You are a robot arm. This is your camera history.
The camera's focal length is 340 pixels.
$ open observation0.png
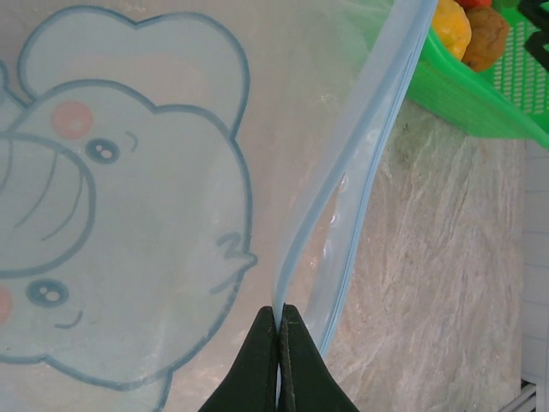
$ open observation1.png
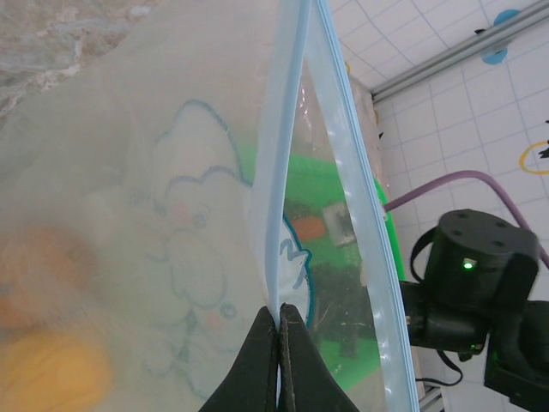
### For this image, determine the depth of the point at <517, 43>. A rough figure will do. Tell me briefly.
Depth: 712 mm.

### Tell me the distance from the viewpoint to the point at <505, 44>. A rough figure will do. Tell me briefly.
723 mm.

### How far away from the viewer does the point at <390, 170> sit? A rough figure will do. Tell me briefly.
882 mm or so.

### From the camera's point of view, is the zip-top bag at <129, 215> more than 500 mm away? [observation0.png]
no

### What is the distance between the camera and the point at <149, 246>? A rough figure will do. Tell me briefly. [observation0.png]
Around 205 mm.

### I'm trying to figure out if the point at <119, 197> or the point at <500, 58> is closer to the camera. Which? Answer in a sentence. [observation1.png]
The point at <119, 197> is in front.

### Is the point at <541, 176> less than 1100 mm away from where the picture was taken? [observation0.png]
yes

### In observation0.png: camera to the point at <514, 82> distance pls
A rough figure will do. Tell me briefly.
Close to 391 mm.

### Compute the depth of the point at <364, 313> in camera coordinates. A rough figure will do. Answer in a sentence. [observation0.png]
It's 327 mm away.

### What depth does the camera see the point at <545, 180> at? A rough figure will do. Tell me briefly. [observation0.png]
About 635 mm.

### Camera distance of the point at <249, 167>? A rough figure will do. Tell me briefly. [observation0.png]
Maybe 248 mm.

